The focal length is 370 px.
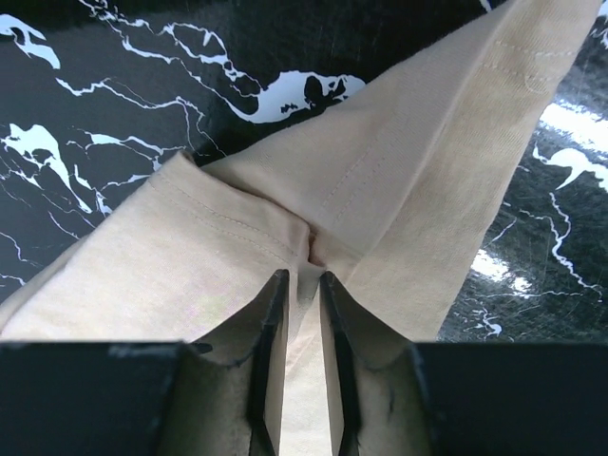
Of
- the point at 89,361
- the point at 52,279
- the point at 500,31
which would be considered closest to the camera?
the point at 89,361

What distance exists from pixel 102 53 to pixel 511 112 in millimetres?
156

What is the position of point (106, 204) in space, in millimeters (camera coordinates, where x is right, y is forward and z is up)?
(-105, 194, 14)

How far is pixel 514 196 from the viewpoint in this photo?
12.8 cm

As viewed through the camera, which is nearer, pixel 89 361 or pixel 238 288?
pixel 89 361

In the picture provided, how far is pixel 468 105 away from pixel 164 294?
16.0cm

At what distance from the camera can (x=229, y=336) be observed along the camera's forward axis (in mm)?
84

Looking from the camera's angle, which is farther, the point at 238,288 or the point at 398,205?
the point at 238,288

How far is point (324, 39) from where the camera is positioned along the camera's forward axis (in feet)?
0.403

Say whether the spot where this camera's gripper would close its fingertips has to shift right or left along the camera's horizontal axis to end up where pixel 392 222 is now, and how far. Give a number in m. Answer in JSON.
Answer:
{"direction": "right", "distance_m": 0.034}

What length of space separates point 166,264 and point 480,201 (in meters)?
0.140

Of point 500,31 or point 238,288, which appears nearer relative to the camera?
point 500,31

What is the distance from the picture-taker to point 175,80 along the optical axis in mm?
147

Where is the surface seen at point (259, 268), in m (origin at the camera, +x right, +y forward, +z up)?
(-0.021, 0.164, -0.016)

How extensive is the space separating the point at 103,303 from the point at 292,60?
164mm

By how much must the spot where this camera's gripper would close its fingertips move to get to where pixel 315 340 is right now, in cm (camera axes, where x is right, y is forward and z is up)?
(0.6, 3.3, -3.4)

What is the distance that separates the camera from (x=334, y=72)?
12.7 centimetres

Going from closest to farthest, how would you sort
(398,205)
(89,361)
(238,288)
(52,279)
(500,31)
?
(89,361) → (500,31) → (398,205) → (238,288) → (52,279)

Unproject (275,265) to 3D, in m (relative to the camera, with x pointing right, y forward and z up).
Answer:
(-0.014, 0.160, -0.014)

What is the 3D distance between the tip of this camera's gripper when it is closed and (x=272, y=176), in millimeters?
43

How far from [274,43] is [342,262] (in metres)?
0.086

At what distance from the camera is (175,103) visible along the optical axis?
15.2 centimetres

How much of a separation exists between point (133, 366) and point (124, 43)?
6.04 inches

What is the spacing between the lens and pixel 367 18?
4.57 inches

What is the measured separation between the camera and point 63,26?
151mm

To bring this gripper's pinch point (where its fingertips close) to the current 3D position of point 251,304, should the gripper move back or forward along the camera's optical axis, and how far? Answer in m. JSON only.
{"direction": "back", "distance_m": 0.041}

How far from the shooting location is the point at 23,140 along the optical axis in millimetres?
190
